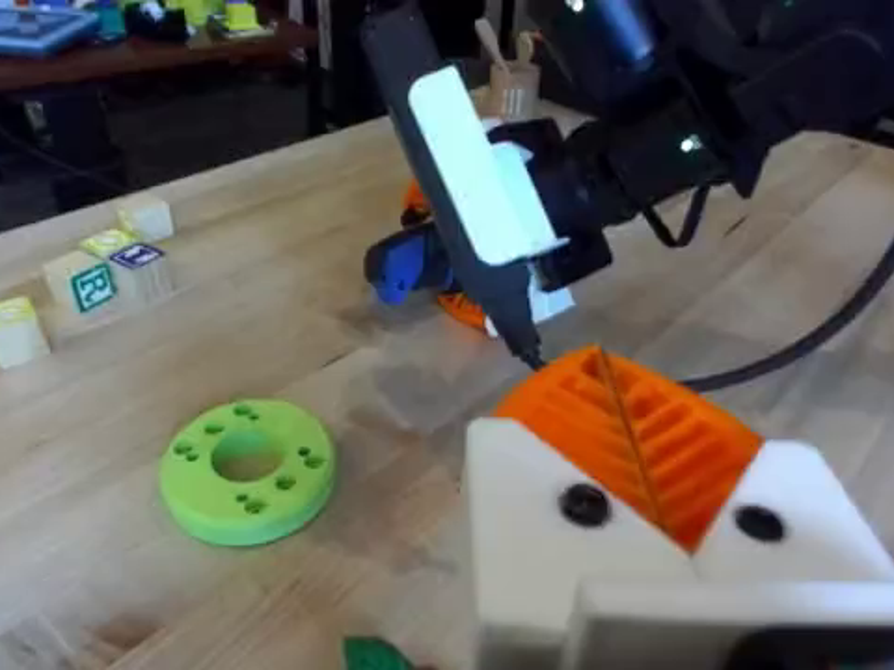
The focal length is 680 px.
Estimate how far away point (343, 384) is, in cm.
44.0
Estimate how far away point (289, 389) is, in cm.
43.3
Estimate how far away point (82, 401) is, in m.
0.417
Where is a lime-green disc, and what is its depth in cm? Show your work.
Location: (248, 456)
Edge pixels: (161, 472), (334, 472)
Size in pixels = 334 − 161 = 173 px
Actual size ≈ 8.9 cm
Depth = focal length × actual size / size in pixels = 680 × 8.9 / 173 = 35.0 cm
